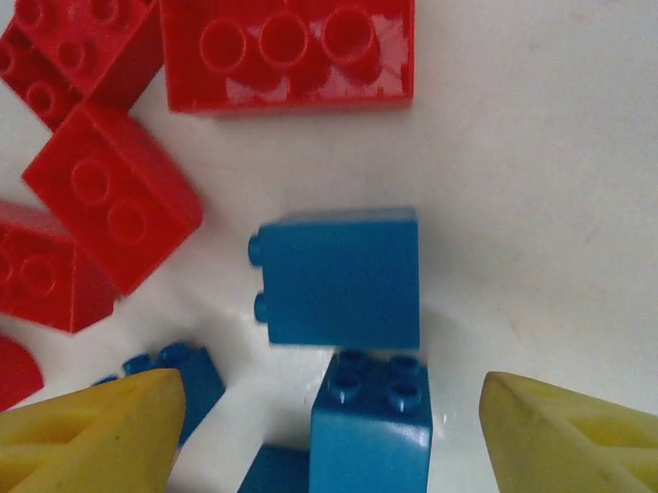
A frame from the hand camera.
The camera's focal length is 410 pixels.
How far is the spot at (523, 138) from where the picture was taken? No need to be exact.

Approximately 11 cm.

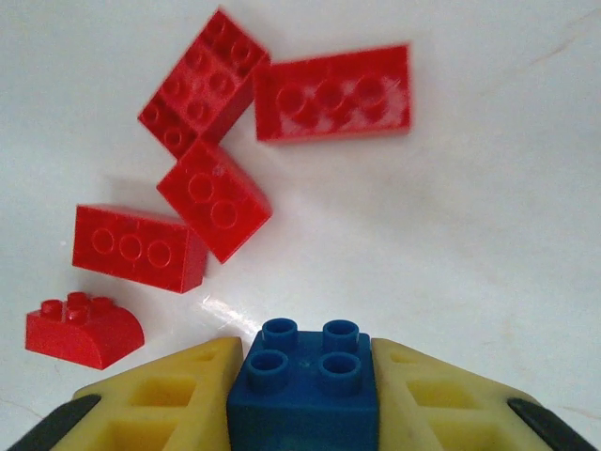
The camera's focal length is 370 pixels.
How far is the spot at (75, 415) from where the picture was taken? No need to be exact.

Approximately 6 cm.

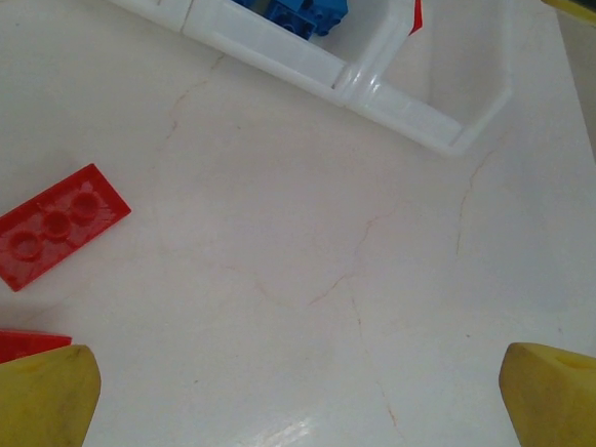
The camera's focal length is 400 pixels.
How far is the spot at (376, 15) from where the picture was taken? No need to be exact.

Approximately 26 cm.

